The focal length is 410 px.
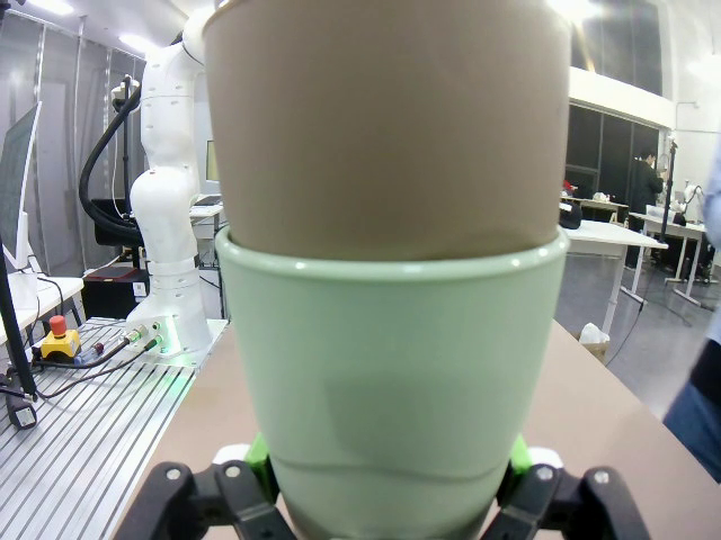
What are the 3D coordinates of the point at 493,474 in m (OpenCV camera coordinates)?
(0.032, 0.046, 0.086)

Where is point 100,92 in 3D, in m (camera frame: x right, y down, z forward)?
(-3.151, -2.318, 3.782)

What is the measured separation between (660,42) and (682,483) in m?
8.243

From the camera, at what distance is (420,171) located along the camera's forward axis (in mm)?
57

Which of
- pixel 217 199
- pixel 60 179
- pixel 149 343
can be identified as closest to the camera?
pixel 149 343

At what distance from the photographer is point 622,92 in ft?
17.596

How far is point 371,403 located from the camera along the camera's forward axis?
7.0 cm

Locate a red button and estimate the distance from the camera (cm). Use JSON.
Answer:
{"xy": [56, 326], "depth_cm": 70.4}

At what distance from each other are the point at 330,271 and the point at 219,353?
0.551m

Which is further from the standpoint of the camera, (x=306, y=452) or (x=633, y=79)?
(x=633, y=79)

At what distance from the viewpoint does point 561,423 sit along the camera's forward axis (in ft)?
1.376

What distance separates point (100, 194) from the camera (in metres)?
4.260

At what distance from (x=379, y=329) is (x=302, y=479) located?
4.7cm

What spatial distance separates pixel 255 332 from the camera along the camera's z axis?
7.5cm

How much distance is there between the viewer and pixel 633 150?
18.725 ft

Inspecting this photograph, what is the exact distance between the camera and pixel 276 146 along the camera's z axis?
0.060m

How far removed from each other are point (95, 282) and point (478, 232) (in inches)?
97.30

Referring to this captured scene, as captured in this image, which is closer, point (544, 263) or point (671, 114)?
point (544, 263)
